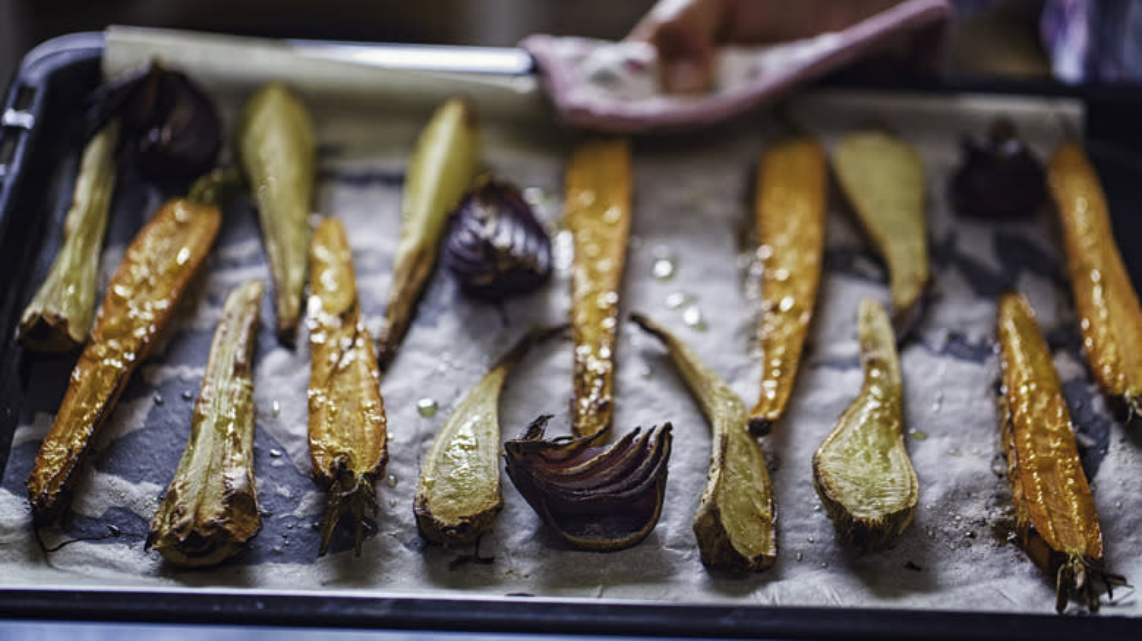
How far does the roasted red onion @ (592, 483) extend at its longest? 6.0 centimetres.
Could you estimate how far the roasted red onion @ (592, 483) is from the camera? 61.2 centimetres.
